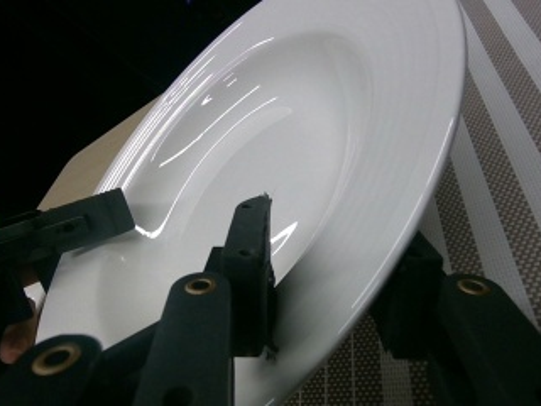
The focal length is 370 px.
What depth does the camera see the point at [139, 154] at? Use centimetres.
22.7 centimeters
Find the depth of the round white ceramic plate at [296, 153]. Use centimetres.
16.8 centimeters
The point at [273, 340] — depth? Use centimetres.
7.7 centimeters
